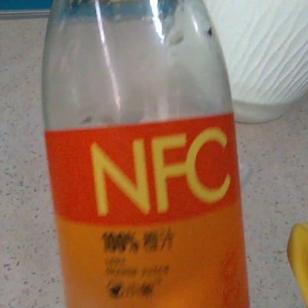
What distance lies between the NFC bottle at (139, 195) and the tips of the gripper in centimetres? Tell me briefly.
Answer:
It measures 3 cm.
